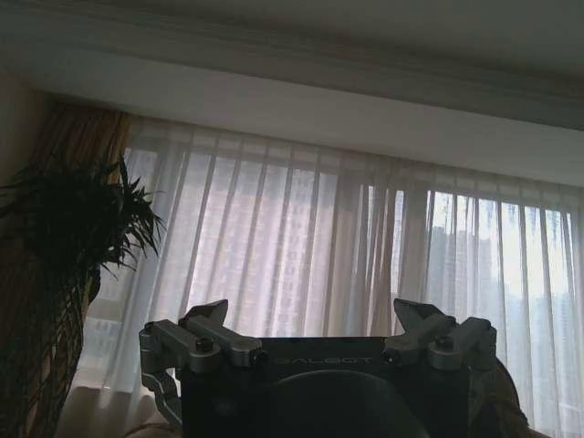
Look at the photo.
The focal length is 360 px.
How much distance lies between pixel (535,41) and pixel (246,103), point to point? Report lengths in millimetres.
It's about 1488mm.
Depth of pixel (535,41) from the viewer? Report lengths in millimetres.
Pixel (535,41) sits about 1666mm away.
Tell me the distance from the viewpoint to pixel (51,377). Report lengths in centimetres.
It's 158.7cm away.
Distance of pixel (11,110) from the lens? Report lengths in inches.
Maybe 85.2in.
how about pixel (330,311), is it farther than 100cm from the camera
yes
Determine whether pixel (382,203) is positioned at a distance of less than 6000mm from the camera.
yes
